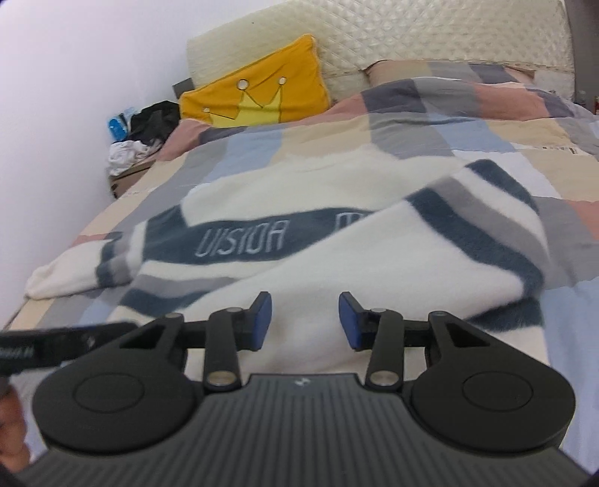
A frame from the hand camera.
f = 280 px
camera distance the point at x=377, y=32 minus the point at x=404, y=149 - 321 millimeters
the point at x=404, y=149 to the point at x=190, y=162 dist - 617 millimeters
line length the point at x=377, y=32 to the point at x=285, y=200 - 908 millimeters
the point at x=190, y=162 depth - 788 millimeters
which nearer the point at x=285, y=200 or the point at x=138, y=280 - The point at x=138, y=280
